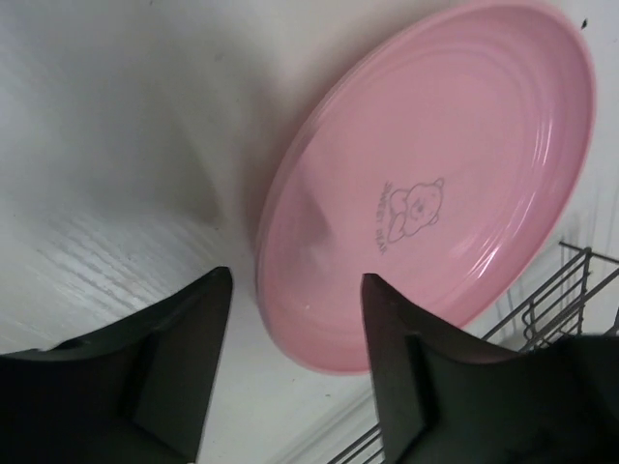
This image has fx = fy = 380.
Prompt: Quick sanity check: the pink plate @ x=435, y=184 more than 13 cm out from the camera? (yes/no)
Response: Yes

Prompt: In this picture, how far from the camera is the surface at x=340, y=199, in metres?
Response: It's about 0.172 m away.

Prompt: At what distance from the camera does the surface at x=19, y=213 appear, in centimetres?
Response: Approximately 12.2 cm.

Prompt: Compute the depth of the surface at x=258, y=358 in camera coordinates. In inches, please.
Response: Roughly 8.5 in from the viewpoint.

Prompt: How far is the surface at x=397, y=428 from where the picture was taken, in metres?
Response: 0.088 m, roughly.

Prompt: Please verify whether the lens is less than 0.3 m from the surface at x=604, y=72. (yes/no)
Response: Yes

